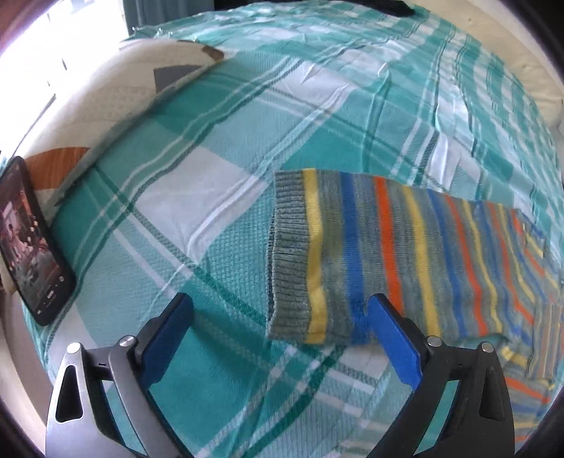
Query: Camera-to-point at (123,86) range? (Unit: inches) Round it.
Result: about 5 inches
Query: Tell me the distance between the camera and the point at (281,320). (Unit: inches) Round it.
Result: about 4 inches
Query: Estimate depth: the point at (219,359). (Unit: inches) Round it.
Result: about 4 inches
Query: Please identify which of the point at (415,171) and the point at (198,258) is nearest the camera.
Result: the point at (198,258)
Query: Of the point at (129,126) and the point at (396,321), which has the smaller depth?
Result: the point at (396,321)
